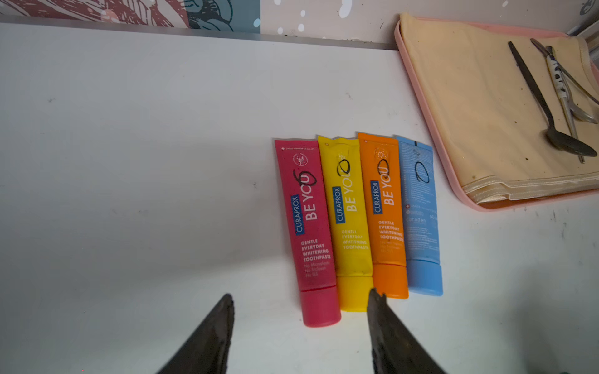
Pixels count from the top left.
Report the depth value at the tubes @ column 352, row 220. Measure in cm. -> ~17.5 cm
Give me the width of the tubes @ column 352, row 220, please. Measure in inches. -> ~1.3 in
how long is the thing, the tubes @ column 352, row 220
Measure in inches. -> ~5.7 in
